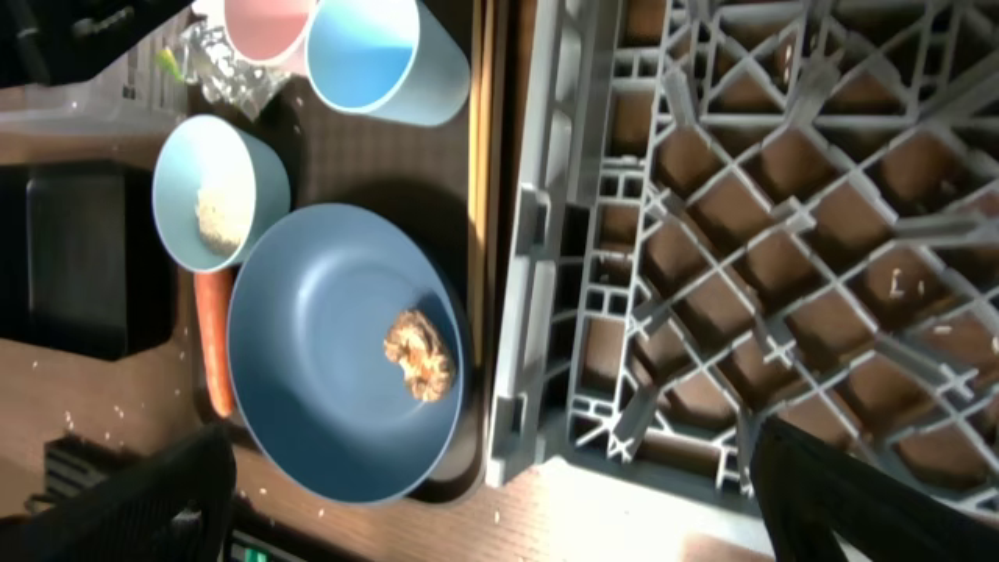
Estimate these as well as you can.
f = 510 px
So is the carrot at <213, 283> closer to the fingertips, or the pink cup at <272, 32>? The pink cup.
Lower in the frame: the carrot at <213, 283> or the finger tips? The finger tips.
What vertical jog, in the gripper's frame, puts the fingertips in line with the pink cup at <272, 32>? 3.2 inches up.
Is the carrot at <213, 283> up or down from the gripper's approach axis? Down.
